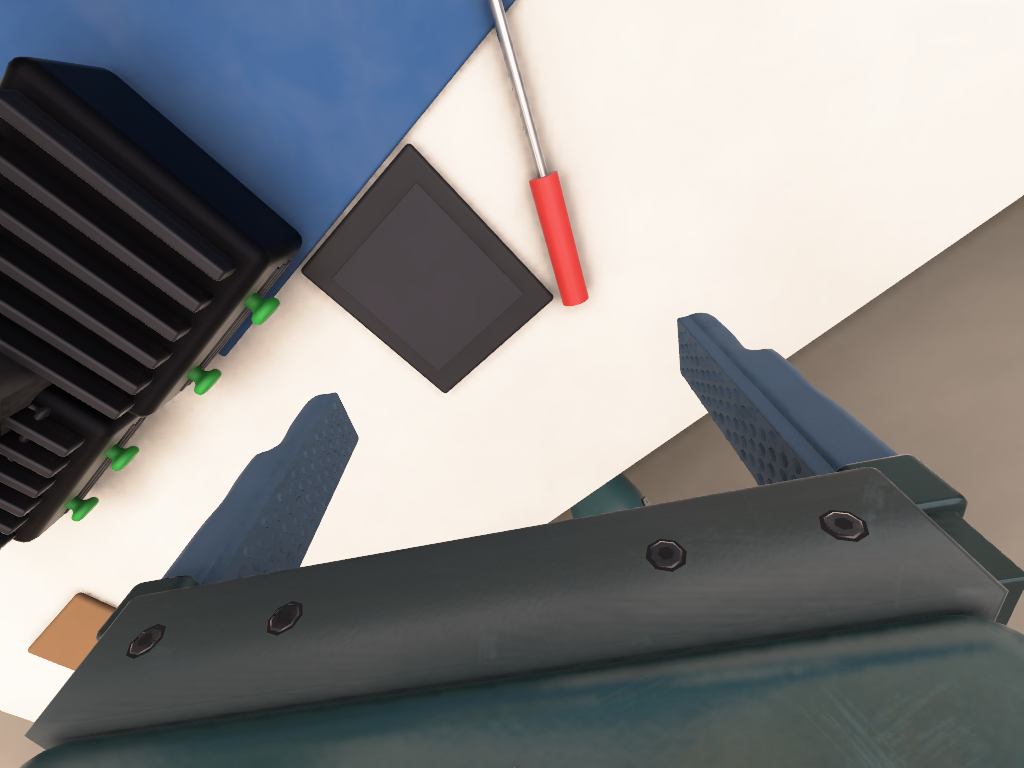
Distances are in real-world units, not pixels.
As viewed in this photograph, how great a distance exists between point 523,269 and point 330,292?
0.129 metres

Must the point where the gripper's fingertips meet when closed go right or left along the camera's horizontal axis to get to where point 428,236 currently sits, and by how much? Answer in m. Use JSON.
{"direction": "left", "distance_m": 0.051}

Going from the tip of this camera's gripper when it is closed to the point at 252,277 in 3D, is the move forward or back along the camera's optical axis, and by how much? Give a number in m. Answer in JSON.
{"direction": "forward", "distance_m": 0.099}

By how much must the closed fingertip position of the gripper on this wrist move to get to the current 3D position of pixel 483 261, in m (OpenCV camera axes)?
(-0.017, -0.078, 0.146)

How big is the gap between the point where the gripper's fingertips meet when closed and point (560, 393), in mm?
207

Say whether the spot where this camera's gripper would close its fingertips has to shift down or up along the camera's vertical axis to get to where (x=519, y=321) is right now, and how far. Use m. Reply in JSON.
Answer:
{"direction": "up", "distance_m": 0.042}

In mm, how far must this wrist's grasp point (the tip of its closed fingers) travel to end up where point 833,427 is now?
91

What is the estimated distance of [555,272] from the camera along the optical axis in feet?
0.977

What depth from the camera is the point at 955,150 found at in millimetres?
277

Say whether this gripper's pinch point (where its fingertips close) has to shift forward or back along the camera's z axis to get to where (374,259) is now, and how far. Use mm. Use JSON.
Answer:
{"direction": "forward", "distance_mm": 145}

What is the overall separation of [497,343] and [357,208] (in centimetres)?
12.4

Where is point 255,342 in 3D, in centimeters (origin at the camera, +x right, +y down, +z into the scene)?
(-18.4, -3.0, 33.3)

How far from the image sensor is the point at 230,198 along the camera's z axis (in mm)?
255

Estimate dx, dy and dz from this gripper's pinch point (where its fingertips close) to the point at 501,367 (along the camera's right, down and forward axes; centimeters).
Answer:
(-0.6, -1.2, 19.2)

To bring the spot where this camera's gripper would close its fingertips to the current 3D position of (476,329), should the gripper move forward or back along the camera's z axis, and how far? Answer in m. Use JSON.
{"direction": "forward", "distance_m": 0.169}

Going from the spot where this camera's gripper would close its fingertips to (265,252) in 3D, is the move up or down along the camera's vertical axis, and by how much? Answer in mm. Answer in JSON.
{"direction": "up", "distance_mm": 70}

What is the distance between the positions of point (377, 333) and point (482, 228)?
0.103 metres

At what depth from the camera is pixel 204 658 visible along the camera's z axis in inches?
2.33

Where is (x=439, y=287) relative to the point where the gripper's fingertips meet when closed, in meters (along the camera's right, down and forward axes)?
(-0.046, -0.063, 0.154)

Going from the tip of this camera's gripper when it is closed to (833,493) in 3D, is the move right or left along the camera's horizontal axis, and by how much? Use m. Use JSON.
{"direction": "right", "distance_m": 0.042}
